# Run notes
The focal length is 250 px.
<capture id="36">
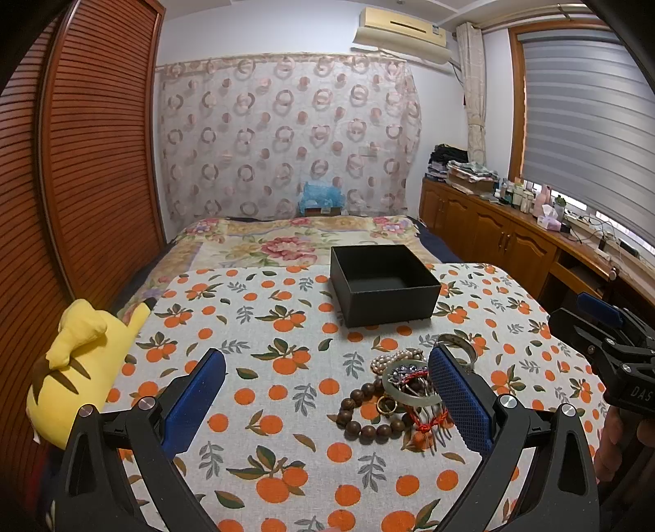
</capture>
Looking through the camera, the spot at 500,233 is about one hundred thirty-two centimetres away.
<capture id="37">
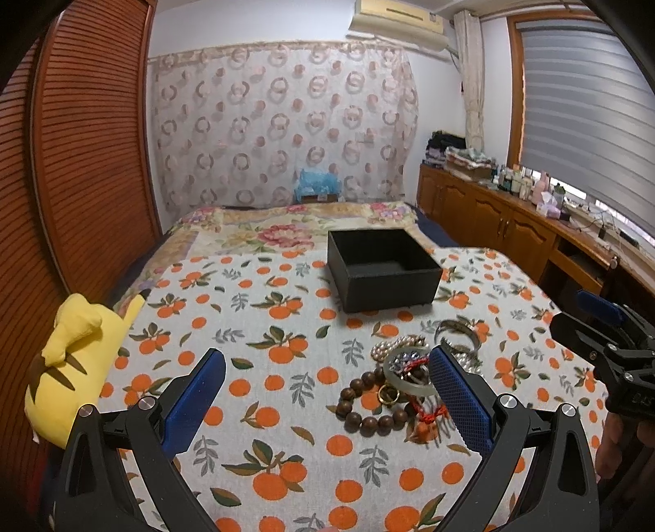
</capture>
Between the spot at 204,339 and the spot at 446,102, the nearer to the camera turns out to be the spot at 204,339.
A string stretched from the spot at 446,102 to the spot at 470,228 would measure one hundred thirty-two centimetres.
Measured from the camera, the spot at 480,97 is one hundred forty-five centimetres away.
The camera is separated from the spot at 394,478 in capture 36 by sixteen centimetres.
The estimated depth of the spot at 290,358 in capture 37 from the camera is twenty-five centimetres.
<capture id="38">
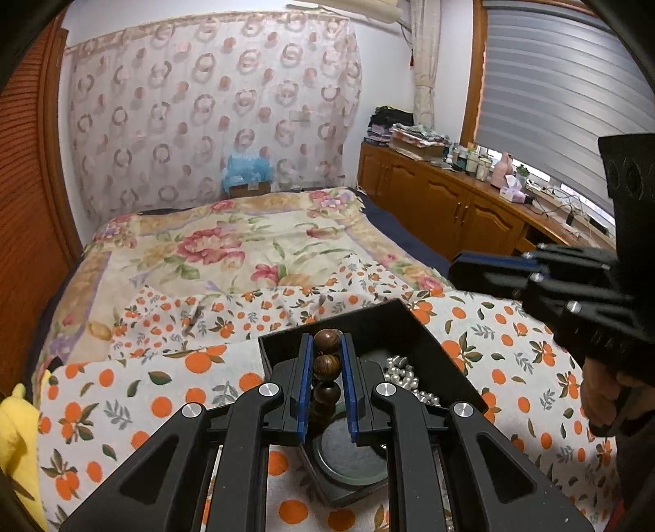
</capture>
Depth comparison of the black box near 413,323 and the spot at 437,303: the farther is the spot at 437,303.
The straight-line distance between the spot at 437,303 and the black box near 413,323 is twelve centimetres.
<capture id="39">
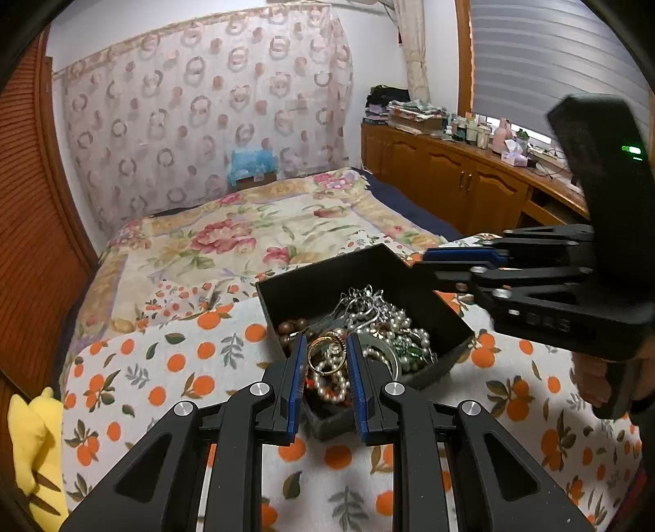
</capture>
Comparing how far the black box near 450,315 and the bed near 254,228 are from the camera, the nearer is the black box.
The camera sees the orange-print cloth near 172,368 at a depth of twenty centimetres.
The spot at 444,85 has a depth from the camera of one hundred thirty-six centimetres.
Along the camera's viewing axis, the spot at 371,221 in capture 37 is one hundred thirty-seven centimetres out.
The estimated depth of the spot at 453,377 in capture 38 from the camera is seventeen centimetres.
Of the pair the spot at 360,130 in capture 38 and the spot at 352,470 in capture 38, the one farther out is the spot at 360,130 in capture 38.
